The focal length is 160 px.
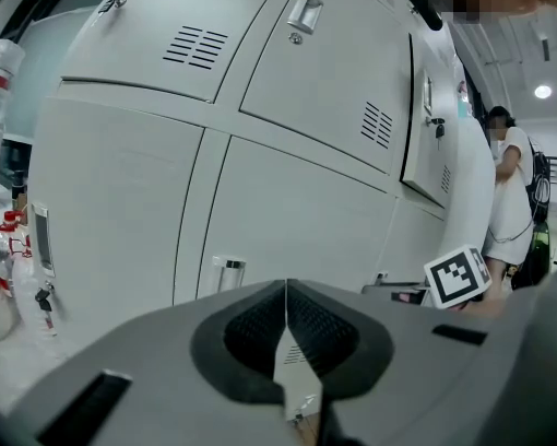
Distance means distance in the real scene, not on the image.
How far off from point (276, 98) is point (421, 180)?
0.988ft

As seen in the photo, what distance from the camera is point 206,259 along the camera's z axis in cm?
20.0

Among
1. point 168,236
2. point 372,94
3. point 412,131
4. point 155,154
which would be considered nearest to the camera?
point 155,154

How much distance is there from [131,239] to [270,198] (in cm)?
18.1

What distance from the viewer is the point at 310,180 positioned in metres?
0.210

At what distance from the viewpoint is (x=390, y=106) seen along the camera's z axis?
21.4 centimetres

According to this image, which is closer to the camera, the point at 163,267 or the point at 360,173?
the point at 163,267

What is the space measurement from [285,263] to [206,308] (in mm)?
164

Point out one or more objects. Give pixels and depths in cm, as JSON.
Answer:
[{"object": "lockers", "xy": [141, 216], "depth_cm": 16.3}]

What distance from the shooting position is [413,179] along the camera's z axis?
0.785ft

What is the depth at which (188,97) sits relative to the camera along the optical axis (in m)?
0.143

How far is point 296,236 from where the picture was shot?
0.225 meters

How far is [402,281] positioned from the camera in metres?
0.339

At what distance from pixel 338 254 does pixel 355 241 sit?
38 millimetres

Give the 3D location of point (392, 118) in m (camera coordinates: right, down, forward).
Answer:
(0.206, -0.182, 0.221)

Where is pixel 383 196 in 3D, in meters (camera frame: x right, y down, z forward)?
(0.183, -0.043, 0.253)

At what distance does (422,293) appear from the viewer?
18.2 centimetres

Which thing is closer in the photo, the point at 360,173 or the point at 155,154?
the point at 155,154
